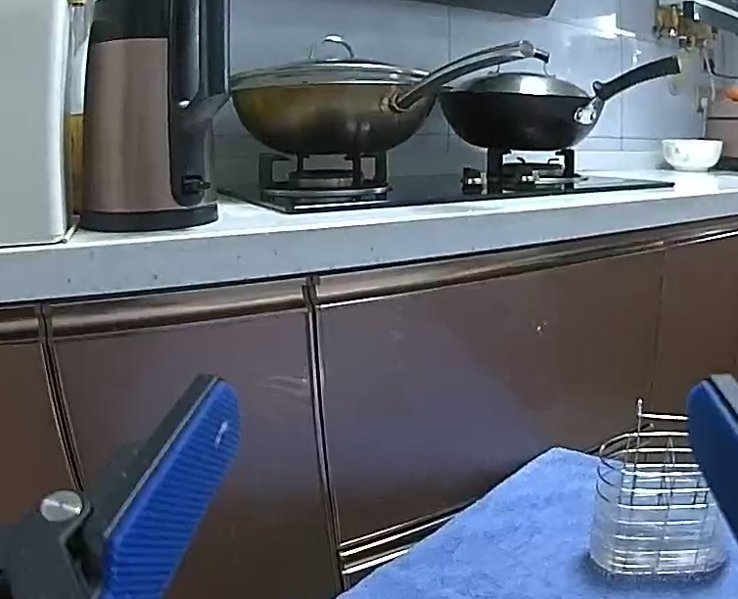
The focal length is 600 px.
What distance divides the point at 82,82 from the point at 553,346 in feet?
2.15

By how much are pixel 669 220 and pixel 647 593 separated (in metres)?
0.56

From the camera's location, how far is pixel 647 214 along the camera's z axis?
2.575ft

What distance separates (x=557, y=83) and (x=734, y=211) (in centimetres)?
39.7

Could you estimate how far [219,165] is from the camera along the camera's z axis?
104.3 centimetres

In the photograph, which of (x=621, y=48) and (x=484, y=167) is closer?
(x=484, y=167)

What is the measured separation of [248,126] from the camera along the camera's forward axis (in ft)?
2.75

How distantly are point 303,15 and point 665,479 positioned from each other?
1.00m

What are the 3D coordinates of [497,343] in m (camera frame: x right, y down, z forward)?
(0.154, 0.054, 0.713)

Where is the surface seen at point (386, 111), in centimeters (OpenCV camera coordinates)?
(2.0, -24.9, 77.0)

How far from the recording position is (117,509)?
9.0 cm

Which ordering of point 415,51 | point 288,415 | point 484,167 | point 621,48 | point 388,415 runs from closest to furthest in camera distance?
point 288,415 → point 388,415 → point 415,51 → point 484,167 → point 621,48

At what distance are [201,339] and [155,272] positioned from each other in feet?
0.26

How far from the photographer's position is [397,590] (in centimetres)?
54.2

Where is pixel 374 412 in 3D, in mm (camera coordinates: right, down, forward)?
(4, 124, 652)

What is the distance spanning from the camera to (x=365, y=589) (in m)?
0.55

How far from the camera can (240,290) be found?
55.4 centimetres

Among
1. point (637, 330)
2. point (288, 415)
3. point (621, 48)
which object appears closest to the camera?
point (288, 415)

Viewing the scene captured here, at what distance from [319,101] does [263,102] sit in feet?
0.27

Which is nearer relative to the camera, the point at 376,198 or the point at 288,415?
the point at 288,415

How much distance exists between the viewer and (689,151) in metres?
1.42

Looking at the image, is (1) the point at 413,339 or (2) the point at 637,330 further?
(2) the point at 637,330

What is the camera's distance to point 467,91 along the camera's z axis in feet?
3.24
